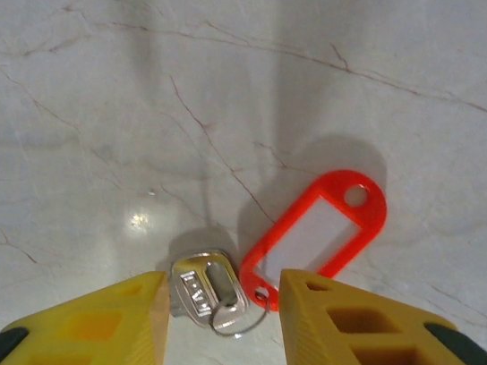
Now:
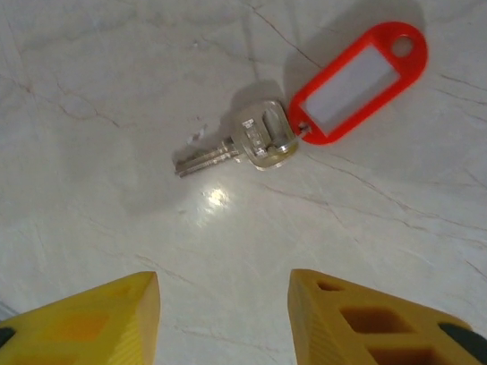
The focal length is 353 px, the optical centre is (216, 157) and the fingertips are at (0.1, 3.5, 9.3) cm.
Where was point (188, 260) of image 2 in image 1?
out of view
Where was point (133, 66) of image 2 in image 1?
[65, 198]
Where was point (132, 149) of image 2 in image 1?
[51, 291]
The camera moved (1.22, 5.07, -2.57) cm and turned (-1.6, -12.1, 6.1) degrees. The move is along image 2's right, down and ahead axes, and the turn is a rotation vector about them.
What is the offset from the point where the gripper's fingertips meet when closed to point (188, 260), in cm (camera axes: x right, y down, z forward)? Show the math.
Match in image 1: out of view, so can't triangulate
Depth by eye ≈ 16.4 cm
Right of the camera = (x − centre x) × depth / focal length = (188 − 216) × 16.4 / 353 = -1.3 cm
Down from the camera = (y − centre y) × depth / focal length = (260 − 157) × 16.4 / 353 = 4.8 cm
Offset = (right, down, depth) − fingertips = (-1.3, 4.8, 16.4) − (0.1, 3.5, 9.3) = (-1.4, 1.3, 7.1) cm
Would the fingertips close on that exact spot? no
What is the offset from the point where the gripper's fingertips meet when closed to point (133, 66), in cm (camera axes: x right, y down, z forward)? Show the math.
Match in image 1: (65, 198)
Lens distortion: small
With the camera's turn undone = (65, 198) rotated by (1.6, 12.1, -6.1) degrees = (151, 197)
Shift in y = 197 − 66 = 131 px
Pixels from centre = 197 − 157 = 40 px
Depth = (focal length × move down − pixels from centre × move ahead) / shift = (353 × 5.07 − 40 × (-2.57)) / 131 = (1789.71 − (-102.8)) / 131 = 1892.51 / 131 = 14.4 cm
Right of the camera = (x − centre x) × depth / focal length = (133 − 216) × 14.4 / 353 = -3.4 cm
Down from the camera = (y − centre y) × depth / focal length = (66 − 157) × 14.4 / 353 = -3.7 cm
Offset = (right, down, depth) − fingertips = (-3.4, -3.7, 14.4) − (0.1, 3.5, 9.3) = (-3.5, -7.2, 5.1) cm
Would the fingertips close on that exact spot? no
